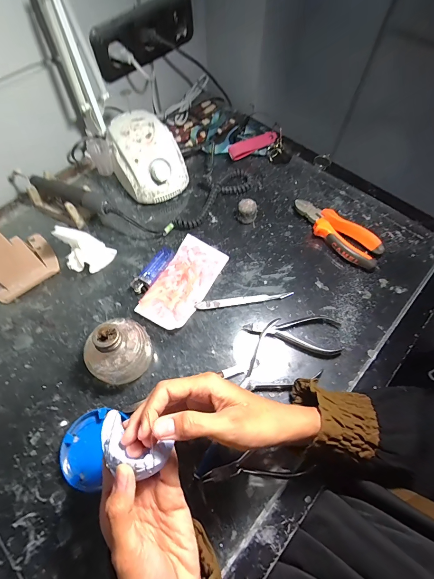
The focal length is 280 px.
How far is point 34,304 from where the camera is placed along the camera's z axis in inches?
15.77

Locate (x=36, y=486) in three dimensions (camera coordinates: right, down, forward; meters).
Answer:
(-0.193, 0.211, 0.306)

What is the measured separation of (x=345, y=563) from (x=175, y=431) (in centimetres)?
16.4

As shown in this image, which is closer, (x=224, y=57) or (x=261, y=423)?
(x=261, y=423)

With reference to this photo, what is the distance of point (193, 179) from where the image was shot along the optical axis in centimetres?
51.2

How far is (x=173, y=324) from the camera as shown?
38.2 centimetres

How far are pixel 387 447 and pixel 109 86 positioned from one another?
0.675m

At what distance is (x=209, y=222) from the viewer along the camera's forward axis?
46.8 centimetres

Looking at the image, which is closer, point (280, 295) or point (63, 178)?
point (280, 295)

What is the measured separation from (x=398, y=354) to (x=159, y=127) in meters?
0.486

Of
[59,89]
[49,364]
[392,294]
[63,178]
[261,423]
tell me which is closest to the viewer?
[261,423]

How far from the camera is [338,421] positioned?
0.259m

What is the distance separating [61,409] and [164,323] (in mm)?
157

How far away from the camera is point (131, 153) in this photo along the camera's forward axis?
0.435 metres

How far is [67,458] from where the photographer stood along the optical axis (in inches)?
12.27

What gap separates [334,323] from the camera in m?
0.386

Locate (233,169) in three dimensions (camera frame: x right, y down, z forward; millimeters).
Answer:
(29, -211, 504)

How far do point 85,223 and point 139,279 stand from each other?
150 millimetres

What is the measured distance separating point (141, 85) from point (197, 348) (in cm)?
51.8

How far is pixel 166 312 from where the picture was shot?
1.292 feet

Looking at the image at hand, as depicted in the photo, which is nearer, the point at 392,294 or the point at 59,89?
the point at 392,294

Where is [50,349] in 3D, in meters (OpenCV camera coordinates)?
(-0.218, 0.078, 0.373)

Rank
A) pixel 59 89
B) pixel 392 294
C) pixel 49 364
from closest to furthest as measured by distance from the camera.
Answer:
pixel 49 364 < pixel 392 294 < pixel 59 89
